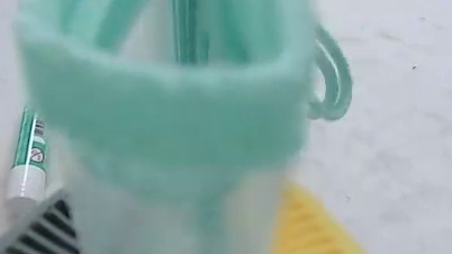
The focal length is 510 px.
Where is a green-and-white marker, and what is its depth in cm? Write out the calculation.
Pixel: (29, 172)
Opposite edges: (13, 161), (46, 167)
Size in pixels = √((46 - 13)² + (167 - 161)²) = 34 px
Physical size ≈ 1.9 cm
Distance = focal length × physical size / size in pixels = 510 × 1.9 / 34 = 28.5 cm
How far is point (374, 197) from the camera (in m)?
0.26
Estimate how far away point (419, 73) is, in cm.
31.4
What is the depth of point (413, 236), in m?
0.24
